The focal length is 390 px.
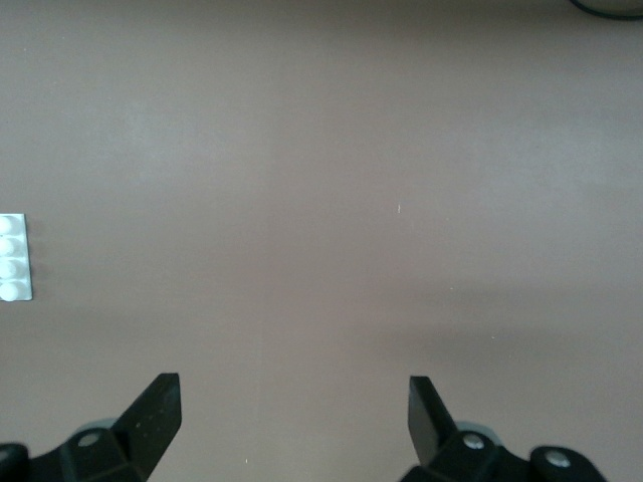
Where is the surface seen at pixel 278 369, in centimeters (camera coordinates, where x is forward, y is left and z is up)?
(58.8, 6.8, -19.2)

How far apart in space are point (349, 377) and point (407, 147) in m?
0.352

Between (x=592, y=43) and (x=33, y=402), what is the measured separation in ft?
3.199

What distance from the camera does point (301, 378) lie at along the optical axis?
590 mm

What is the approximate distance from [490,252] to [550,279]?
0.101 m

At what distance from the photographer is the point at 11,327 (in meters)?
0.577

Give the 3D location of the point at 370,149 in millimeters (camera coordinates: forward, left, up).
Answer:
(555, -66, 133)

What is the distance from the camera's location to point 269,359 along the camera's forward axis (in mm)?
587

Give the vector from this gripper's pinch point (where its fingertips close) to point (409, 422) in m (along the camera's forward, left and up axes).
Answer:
(0.012, -0.050, -0.022)

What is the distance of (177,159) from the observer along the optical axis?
0.554 m

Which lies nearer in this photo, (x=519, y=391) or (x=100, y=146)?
(x=100, y=146)

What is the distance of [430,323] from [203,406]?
0.368m

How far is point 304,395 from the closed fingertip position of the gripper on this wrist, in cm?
46.3

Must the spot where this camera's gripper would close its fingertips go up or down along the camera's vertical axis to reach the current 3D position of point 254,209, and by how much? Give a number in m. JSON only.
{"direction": "up", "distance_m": 0.108}

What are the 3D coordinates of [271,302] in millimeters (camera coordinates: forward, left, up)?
(577, 77, -89)

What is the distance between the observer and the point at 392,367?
1.934 ft

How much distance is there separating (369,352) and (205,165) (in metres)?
0.367

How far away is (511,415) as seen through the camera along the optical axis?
599mm

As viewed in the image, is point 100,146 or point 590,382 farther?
point 590,382

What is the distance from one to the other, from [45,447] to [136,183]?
43.4 centimetres

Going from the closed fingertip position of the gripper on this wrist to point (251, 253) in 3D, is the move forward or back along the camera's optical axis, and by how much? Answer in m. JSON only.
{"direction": "forward", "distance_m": 0.406}

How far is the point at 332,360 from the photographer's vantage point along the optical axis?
58.7 centimetres

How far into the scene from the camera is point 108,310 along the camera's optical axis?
1.889ft

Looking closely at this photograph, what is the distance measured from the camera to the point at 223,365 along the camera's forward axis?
0.587 m
